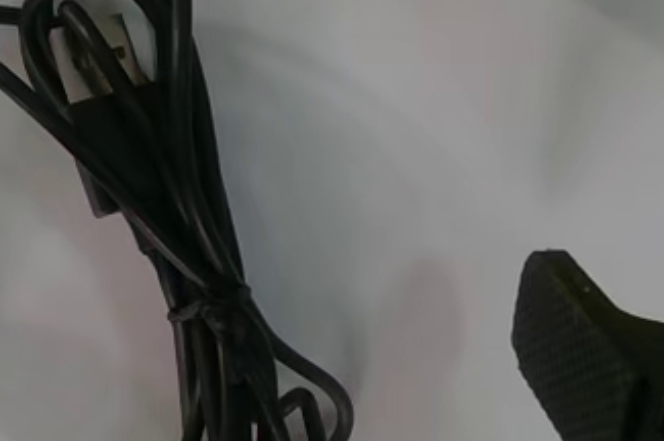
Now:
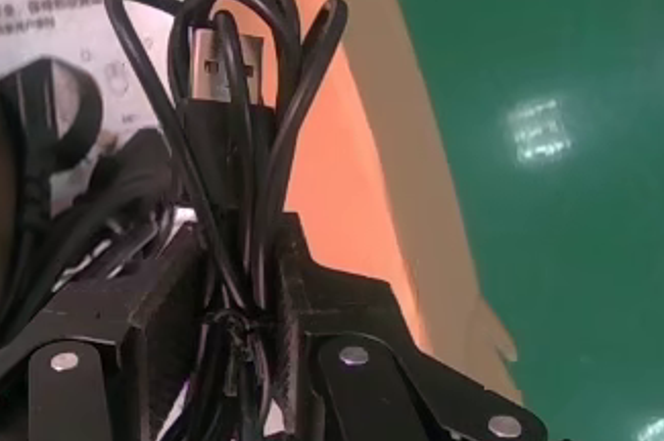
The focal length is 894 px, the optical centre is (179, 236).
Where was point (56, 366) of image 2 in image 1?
on the gripper
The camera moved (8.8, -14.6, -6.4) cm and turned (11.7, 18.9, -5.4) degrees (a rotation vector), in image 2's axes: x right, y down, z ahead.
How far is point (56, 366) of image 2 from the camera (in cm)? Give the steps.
In image 1: it moves with the camera, so can't triangulate
Estimated depth ≈ 10.9 cm
